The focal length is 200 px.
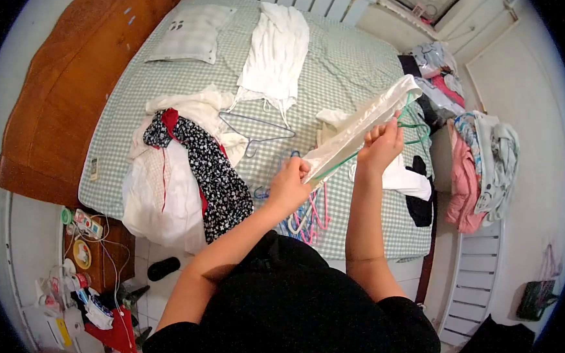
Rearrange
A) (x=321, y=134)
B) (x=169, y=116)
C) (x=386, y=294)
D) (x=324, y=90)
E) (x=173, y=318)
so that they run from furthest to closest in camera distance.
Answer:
1. (x=324, y=90)
2. (x=321, y=134)
3. (x=169, y=116)
4. (x=386, y=294)
5. (x=173, y=318)

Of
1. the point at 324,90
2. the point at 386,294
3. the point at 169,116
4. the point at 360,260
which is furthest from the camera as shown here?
the point at 324,90

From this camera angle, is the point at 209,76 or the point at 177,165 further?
the point at 209,76

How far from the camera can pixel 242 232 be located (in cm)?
35.3

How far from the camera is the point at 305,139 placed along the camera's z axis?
3.171 feet

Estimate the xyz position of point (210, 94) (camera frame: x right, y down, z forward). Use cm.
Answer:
(-35.3, -40.3, 87.2)

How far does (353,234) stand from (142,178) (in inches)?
32.53

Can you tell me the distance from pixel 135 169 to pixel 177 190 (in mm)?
243

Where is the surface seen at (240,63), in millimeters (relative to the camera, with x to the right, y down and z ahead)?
(-241, -657, 1004)

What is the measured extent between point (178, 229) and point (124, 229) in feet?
2.745

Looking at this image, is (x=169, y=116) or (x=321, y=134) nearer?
(x=169, y=116)

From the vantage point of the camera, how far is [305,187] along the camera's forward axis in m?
0.387

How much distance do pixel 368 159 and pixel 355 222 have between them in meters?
0.128

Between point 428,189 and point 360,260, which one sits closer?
point 360,260

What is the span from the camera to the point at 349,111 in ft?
3.404

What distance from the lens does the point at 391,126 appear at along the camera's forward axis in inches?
12.76

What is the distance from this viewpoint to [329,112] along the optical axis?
972 mm

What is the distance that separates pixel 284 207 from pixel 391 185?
867 mm

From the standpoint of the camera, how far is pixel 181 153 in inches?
29.92

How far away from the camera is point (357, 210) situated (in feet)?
1.206

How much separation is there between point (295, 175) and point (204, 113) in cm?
64.5

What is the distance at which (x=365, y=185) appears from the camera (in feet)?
1.130

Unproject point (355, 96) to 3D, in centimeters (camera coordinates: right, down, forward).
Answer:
(44.2, -48.4, 107.9)
